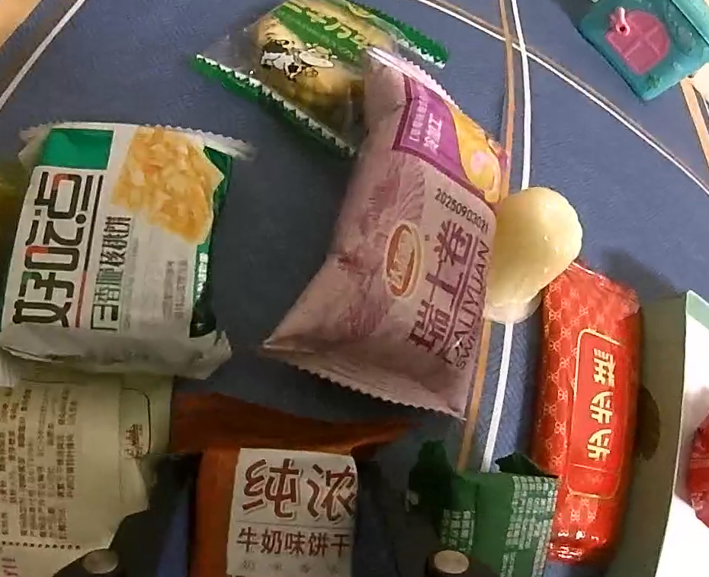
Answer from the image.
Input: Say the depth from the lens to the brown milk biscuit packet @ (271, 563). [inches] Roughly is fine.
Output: about 4 inches
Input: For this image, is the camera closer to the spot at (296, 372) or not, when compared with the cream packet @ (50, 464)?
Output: no
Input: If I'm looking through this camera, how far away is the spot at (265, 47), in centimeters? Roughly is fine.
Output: about 14 centimeters
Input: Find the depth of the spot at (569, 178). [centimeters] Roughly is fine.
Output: about 19 centimeters
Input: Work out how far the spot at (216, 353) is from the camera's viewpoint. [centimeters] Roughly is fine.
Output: about 11 centimeters
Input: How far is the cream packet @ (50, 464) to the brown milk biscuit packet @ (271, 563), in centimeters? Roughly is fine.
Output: about 6 centimeters
